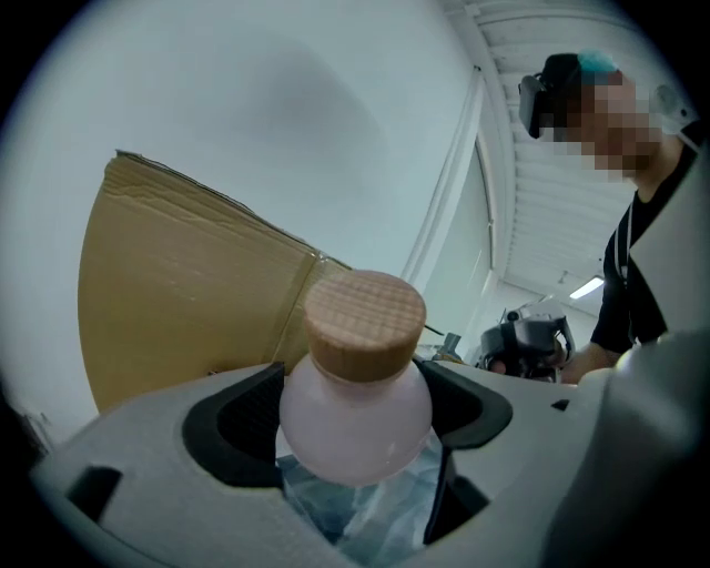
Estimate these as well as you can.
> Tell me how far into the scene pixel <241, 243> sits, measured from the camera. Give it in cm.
About 17.5 cm.
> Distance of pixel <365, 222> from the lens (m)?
About 0.317 m.
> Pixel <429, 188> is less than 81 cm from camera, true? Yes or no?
Yes.
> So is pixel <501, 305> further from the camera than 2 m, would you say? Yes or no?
Yes.
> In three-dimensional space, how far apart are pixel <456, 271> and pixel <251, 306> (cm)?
About 151.5 cm.
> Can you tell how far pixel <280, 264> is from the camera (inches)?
About 8.4 in.
